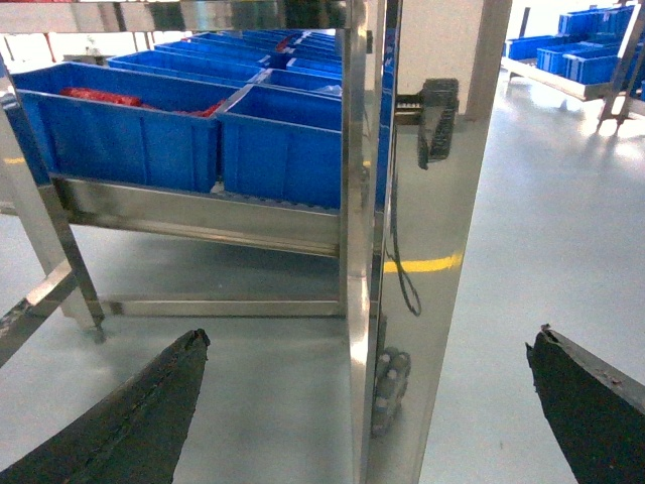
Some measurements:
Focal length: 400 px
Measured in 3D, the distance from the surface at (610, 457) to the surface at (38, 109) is 100.0 centimetres.
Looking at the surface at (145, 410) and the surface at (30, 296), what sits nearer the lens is the surface at (145, 410).
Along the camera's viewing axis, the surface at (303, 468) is 66.6 centimetres out.
